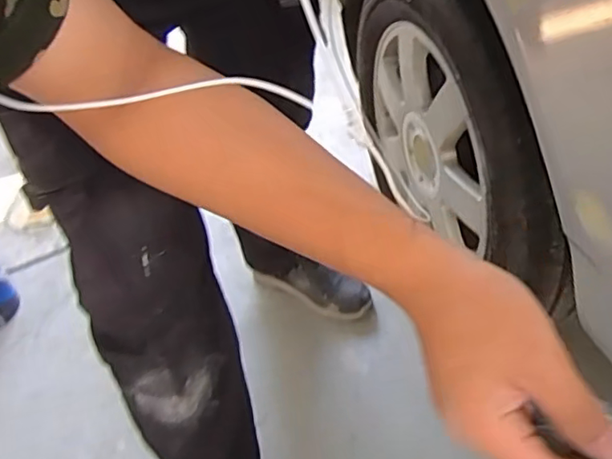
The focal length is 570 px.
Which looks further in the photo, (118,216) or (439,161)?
(439,161)

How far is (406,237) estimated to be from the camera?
1.064 feet

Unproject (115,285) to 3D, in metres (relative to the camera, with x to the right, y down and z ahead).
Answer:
(-0.173, 0.051, 0.504)

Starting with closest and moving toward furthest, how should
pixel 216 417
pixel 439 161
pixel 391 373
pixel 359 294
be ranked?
pixel 216 417 → pixel 439 161 → pixel 391 373 → pixel 359 294

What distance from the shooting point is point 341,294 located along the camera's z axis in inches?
41.47

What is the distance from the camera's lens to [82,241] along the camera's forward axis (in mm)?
498

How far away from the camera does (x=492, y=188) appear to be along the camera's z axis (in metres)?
0.68

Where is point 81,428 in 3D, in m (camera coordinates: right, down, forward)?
(-0.395, 0.351, 0.970)

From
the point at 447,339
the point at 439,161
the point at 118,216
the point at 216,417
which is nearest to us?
the point at 447,339

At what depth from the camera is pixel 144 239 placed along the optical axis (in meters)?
0.49

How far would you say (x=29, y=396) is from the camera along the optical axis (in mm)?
1016

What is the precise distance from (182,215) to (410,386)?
0.53 metres

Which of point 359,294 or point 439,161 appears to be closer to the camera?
point 439,161

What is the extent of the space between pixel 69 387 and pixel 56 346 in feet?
0.38

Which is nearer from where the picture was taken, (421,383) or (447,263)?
(447,263)

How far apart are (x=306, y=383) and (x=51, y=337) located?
560 mm

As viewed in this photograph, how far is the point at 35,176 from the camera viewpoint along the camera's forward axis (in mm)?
457

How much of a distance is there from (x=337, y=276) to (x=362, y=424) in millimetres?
284

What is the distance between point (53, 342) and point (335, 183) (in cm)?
99.5

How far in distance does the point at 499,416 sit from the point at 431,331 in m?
0.05

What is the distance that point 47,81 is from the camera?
0.31 m

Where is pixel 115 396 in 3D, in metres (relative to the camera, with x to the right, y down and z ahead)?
(-0.367, 0.320, 1.064)

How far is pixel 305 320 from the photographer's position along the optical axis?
3.498 feet
